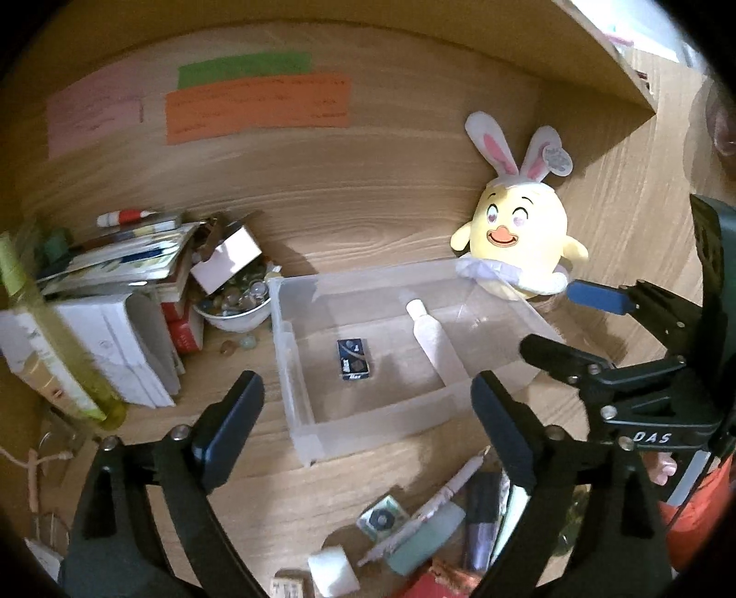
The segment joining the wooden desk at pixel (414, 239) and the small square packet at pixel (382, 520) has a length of 37 centimetres.
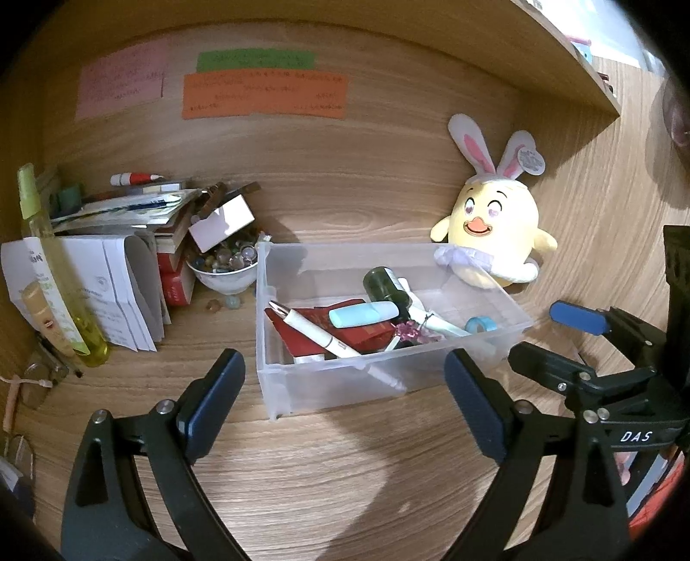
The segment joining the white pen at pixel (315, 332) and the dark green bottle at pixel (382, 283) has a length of 13 centimetres.
